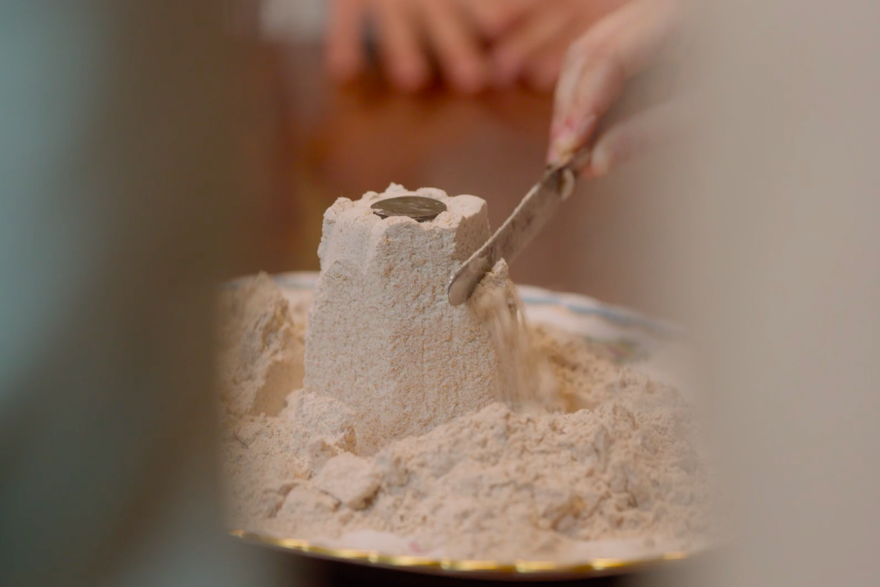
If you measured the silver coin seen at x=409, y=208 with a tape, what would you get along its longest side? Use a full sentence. The longest side of the silver coin seen at x=409, y=208 is approximately 0.9 inches.
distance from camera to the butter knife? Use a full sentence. The butter knife lies at roughly 16.6 inches from the camera.
